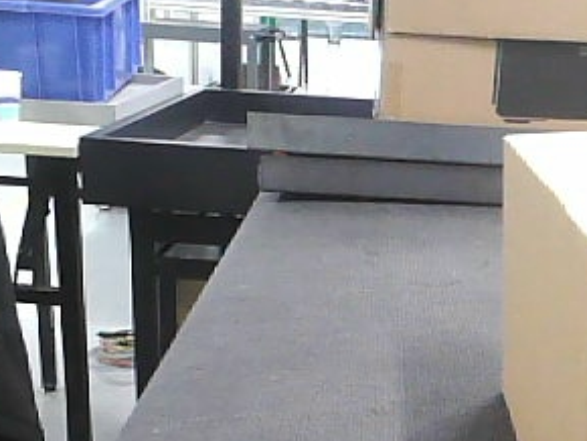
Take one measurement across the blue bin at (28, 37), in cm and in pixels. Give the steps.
Physical size ≈ 15.0 cm
Edge pixels: (28, 1), (28, 96)
Size in the image = 96 − 1 = 95 px
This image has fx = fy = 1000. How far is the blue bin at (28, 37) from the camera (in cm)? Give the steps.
Depth = focal length × physical size ÷ size in the image = 1000 × 15.0 ÷ 95 = 157.9 cm
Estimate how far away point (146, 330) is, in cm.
161.9
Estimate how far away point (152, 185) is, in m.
1.480
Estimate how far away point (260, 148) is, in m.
1.023
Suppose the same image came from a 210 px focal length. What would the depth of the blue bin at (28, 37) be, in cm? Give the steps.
Depth = focal length × physical size ÷ size in the image = 210 × 15.0 ÷ 95 = 33.2 cm
